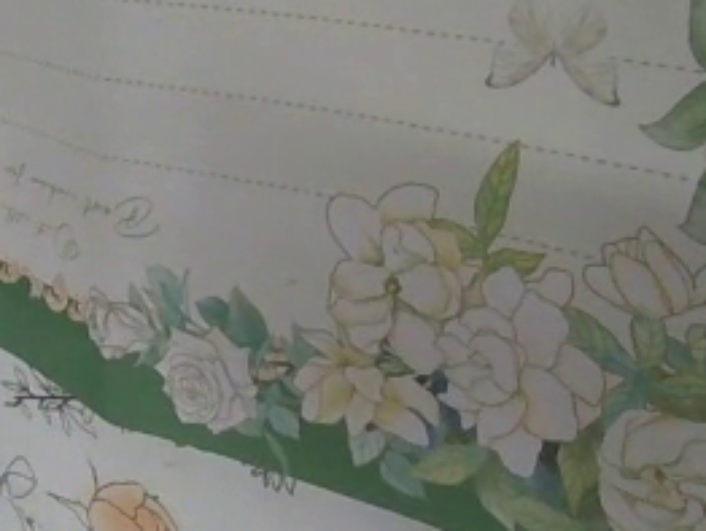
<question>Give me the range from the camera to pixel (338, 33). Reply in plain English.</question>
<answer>Measured from the camera, pixel (338, 33) is 10.3 centimetres away.</answer>
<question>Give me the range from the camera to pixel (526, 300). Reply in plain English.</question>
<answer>Measured from the camera, pixel (526, 300) is 10.2 centimetres away.</answer>
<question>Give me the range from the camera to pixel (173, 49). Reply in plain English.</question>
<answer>Measured from the camera, pixel (173, 49) is 11.5 centimetres away.</answer>
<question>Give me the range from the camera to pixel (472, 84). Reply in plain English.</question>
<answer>Measured from the camera, pixel (472, 84) is 9.7 centimetres away.</answer>
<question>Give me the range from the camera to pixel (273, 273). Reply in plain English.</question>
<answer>Measured from the camera, pixel (273, 273) is 11.9 centimetres away.</answer>
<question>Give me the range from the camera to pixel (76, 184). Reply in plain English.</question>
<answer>Measured from the camera, pixel (76, 184) is 13.2 centimetres away.</answer>
